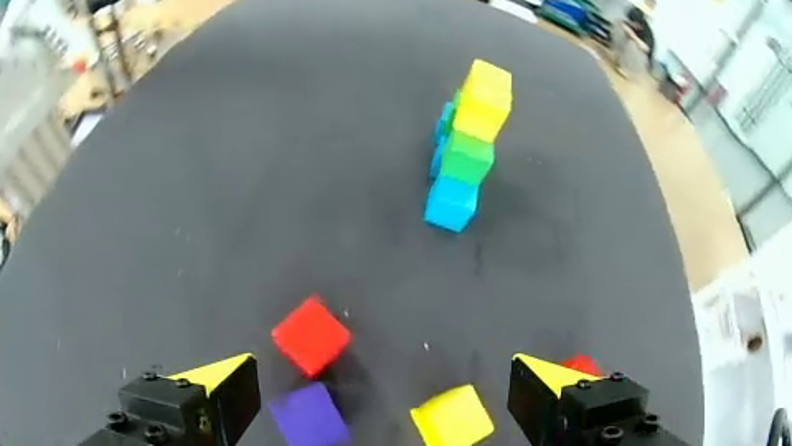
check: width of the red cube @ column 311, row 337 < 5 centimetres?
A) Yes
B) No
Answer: A
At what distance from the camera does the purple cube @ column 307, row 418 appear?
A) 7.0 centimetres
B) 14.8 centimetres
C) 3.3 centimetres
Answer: B
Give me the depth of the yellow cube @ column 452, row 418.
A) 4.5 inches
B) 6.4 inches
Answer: B
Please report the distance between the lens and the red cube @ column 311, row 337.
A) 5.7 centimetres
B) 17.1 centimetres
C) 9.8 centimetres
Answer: B
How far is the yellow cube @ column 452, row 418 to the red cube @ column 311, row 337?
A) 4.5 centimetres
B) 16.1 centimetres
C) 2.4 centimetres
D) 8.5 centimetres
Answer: D
